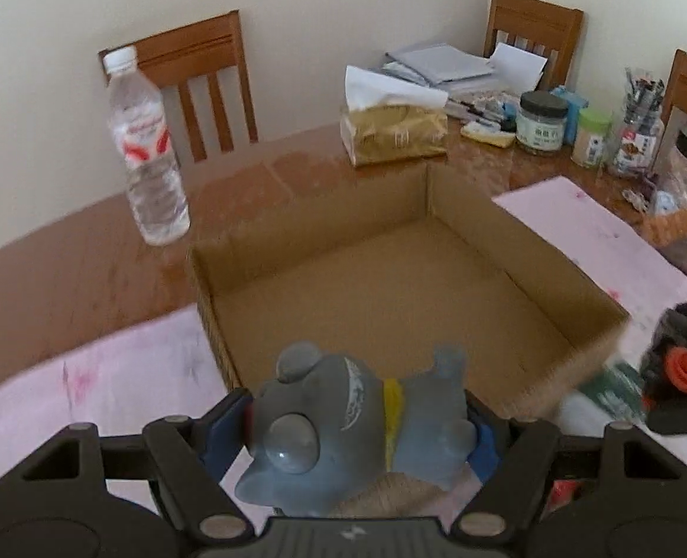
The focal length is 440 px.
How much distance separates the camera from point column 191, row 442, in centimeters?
About 10.0 centimeters
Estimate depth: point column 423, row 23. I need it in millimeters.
About 1320 millimeters
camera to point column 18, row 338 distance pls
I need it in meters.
About 0.384 meters
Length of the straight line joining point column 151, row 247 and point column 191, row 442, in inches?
About 16.6 inches
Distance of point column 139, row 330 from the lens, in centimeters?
About 37.4 centimeters
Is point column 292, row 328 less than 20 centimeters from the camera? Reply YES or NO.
NO
